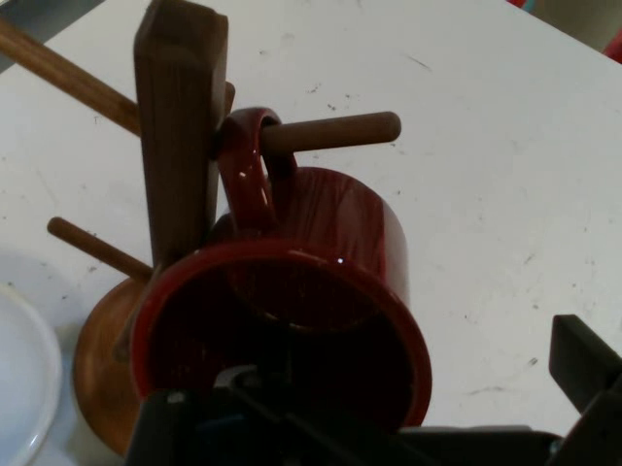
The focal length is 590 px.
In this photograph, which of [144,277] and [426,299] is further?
[426,299]

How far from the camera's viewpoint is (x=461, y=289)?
0.503 meters

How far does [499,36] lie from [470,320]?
36.5cm

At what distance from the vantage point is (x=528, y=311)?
0.502 m

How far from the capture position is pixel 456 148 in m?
0.585

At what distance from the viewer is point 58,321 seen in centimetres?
44.1

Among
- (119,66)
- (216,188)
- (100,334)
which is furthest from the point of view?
(119,66)

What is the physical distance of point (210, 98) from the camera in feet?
0.568

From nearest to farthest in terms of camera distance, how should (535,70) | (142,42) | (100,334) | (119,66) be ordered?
(142,42)
(100,334)
(119,66)
(535,70)

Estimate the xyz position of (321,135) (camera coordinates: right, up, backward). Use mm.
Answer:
(3, 30, -183)

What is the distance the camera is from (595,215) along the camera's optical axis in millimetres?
567

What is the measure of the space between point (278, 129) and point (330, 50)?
0.466m

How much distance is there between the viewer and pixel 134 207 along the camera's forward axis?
49.6cm

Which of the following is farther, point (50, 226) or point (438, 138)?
point (438, 138)

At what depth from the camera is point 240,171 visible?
0.185 metres

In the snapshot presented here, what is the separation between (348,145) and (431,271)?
0.343 m

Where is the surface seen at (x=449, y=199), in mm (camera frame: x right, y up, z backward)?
(129, 31, -551)

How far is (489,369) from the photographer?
1.541ft

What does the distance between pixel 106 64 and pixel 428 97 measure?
12.69 inches

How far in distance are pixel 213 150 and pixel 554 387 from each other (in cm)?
38.6

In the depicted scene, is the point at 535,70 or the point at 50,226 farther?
the point at 535,70

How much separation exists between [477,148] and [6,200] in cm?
43.1

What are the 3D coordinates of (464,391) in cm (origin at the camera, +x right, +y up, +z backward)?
(11.8, -12.4, -45.7)
